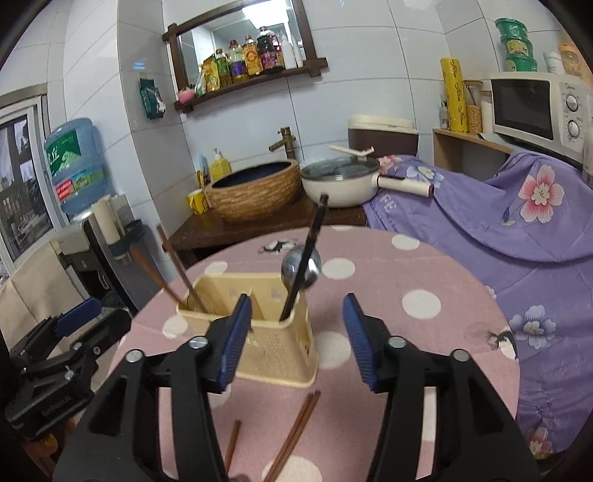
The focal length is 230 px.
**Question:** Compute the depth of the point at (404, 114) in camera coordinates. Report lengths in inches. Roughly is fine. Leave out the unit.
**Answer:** 36

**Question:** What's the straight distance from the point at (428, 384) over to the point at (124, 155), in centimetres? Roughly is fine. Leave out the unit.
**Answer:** 107

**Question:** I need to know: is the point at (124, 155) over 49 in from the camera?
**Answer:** Nope

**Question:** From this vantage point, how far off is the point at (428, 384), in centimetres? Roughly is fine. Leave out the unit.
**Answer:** 6

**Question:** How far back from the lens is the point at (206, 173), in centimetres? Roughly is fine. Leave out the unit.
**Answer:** 109

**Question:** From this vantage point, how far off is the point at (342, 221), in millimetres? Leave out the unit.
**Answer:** 699

